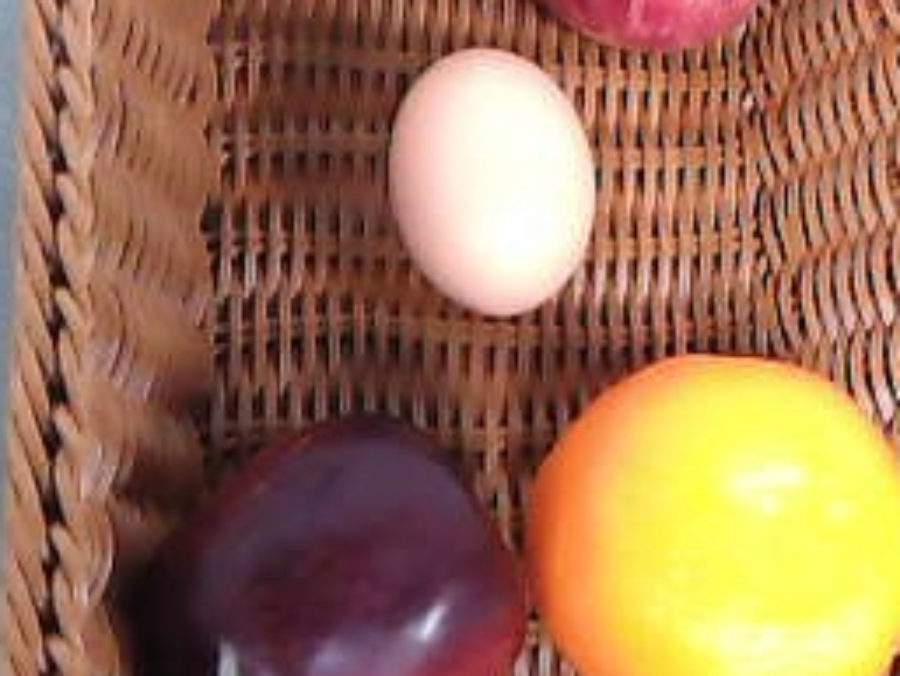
Prompt: The pale egg: how wide?
Response: The pale egg has a width of 0.04 metres.

Prompt: the depth at the pale egg?
Response: The camera's distance to the pale egg comes out to 0.33 metres.

Prompt: Please tell me the depth of the wicker basket as seen from the camera.
Response: The wicker basket appears at a camera distance of 0.34 metres.

Prompt: Give the depth of the dark red fruit relative to the camera.
Response: Seen from the camera, the dark red fruit lies at a depth of 0.27 metres.

